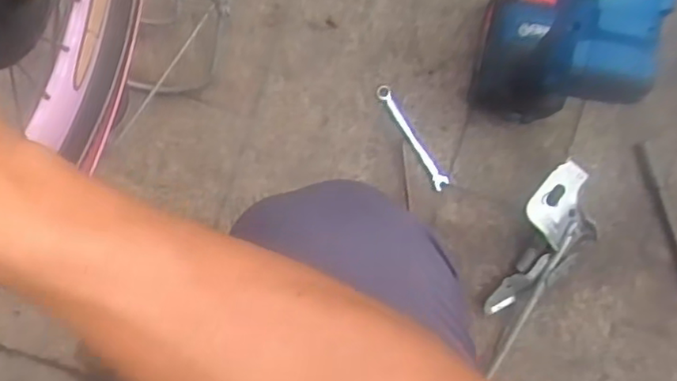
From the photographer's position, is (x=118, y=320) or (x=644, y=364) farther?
(x=644, y=364)

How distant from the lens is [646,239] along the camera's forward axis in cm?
59.4

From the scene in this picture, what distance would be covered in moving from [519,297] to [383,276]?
0.326m

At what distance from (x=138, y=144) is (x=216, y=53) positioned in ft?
0.378

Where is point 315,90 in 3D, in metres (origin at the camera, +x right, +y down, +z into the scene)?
(-0.022, -0.095, 0.607)

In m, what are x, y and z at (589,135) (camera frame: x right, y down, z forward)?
(0.233, -0.051, 0.593)

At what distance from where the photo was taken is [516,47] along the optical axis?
20.05 inches

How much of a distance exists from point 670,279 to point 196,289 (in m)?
0.513

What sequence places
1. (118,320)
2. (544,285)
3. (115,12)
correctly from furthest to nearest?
(544,285) > (115,12) > (118,320)

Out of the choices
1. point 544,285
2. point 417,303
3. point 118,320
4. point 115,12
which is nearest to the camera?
point 118,320

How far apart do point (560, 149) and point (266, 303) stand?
1.435 ft

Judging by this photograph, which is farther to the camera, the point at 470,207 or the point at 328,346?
the point at 470,207

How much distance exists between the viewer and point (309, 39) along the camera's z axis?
0.603 meters

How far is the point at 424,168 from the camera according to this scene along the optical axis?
607mm

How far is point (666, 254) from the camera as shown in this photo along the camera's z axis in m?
0.591

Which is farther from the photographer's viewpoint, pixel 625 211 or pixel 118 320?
pixel 625 211

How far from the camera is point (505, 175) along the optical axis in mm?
597

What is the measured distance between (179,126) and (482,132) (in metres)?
0.287

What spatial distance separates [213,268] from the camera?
235mm

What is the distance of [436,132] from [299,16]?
0.169 meters

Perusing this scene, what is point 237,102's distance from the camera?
606mm

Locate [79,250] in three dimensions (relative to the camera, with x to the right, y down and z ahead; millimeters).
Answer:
(-90, 21, 221)

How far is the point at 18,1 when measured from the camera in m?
0.315
